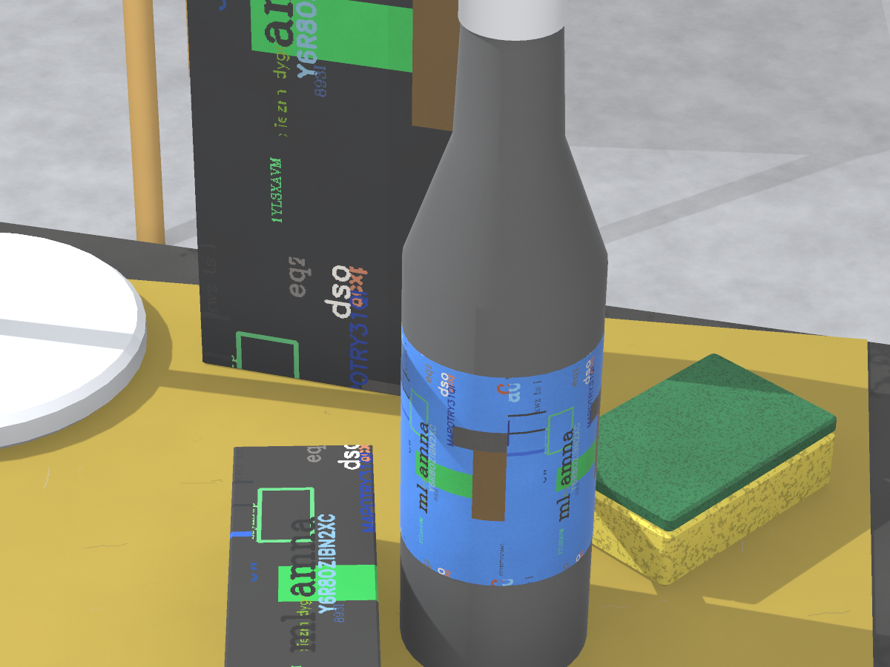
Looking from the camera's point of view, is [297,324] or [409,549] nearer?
[409,549]

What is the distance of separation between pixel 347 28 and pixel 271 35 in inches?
1.10

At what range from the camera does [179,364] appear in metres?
0.934

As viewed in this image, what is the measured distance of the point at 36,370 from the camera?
903 mm

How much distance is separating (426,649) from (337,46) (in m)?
0.208

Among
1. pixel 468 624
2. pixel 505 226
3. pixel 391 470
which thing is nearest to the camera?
pixel 505 226

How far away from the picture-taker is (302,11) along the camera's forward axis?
2.773 feet

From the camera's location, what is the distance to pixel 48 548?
837 mm

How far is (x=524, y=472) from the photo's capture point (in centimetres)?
73.8

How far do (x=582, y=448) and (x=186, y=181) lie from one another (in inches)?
74.97

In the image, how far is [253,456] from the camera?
2.680 ft

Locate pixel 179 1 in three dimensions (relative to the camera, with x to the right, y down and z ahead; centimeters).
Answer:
(-31.5, -39.4, 299.0)

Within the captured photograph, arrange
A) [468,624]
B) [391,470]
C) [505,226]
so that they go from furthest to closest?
[391,470], [468,624], [505,226]

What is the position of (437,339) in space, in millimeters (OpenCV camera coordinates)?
(-2, 2, 721)

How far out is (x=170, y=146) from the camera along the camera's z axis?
2.682 meters

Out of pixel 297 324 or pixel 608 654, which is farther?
pixel 297 324

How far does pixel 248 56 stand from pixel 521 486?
0.672ft

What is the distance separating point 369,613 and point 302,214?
189 millimetres

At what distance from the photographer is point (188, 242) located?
2510mm

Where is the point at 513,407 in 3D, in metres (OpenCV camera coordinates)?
(0.020, 0.021, 0.725)

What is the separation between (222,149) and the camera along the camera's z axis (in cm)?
88.3

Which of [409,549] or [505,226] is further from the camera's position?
[409,549]
